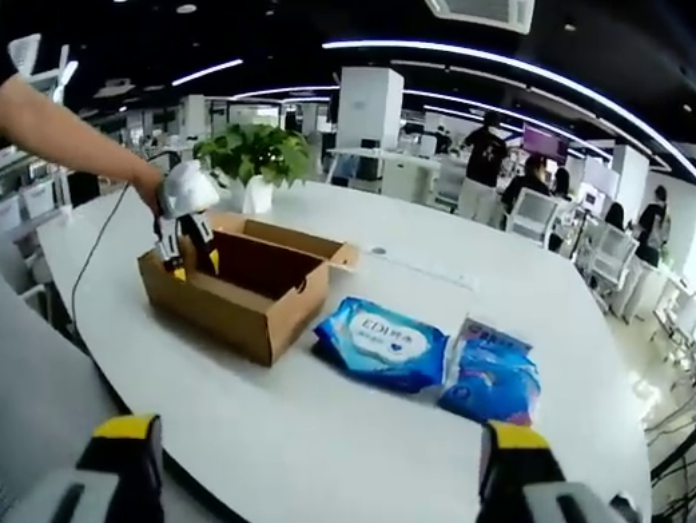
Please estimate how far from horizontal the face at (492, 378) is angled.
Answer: 36°
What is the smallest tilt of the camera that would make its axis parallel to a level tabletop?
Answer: 27°
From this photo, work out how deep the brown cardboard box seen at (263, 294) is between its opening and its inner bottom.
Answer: 86 millimeters
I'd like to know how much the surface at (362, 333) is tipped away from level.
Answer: 4°
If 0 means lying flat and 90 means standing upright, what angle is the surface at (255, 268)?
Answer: 82°
